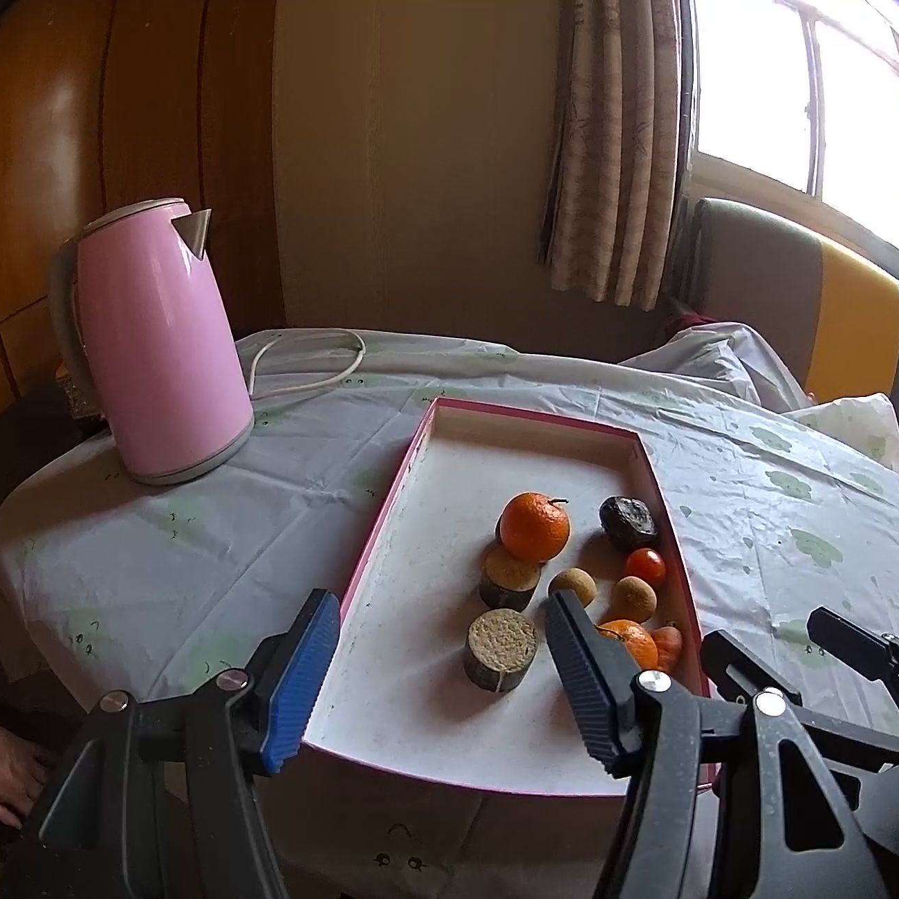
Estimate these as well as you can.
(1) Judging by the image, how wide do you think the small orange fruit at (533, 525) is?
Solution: About 0.038 m, judging by the image.
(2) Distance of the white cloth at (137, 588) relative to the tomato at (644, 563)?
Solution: About 0.333 m, straight-line.
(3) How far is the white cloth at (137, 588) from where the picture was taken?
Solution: 0.231 m.
